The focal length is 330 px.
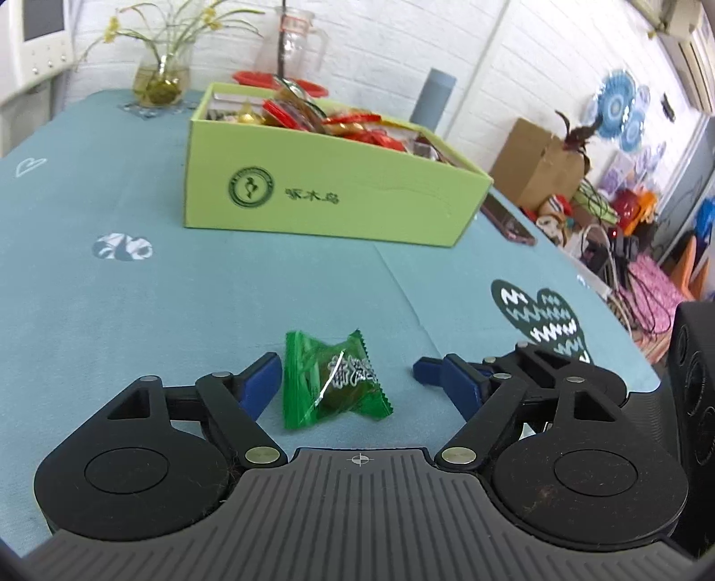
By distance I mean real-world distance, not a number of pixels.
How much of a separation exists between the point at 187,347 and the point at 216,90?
11.04 inches

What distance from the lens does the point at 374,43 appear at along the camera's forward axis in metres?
0.608

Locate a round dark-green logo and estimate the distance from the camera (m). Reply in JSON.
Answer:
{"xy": [252, 187], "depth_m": 0.235}

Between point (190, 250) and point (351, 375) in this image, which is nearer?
point (351, 375)

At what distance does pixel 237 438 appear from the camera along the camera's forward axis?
6.5 centimetres

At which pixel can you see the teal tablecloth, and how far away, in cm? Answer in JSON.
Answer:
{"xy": [133, 313], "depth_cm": 16.7}

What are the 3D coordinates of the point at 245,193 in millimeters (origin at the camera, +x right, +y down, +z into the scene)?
(-91, -66, 237)

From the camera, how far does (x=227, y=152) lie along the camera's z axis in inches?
8.22

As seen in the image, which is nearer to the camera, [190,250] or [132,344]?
[132,344]

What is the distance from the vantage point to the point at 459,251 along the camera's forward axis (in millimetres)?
368

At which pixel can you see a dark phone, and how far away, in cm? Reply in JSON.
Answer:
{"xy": [507, 219], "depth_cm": 50.3}

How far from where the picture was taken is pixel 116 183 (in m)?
0.251

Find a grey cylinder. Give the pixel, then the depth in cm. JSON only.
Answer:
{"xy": [433, 101], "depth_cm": 59.4}

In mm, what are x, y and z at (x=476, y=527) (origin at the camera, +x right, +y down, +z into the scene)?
(18, 41, 41)

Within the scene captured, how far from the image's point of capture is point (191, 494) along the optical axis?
0.149ft

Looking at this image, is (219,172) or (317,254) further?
(317,254)

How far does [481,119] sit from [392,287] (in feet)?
2.568

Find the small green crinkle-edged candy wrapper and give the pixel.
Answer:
(333, 380)

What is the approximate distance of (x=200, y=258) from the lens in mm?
222

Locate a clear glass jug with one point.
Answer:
[294, 43]

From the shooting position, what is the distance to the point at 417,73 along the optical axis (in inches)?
27.00

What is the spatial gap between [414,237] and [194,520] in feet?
1.030

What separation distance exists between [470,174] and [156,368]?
30.1 centimetres
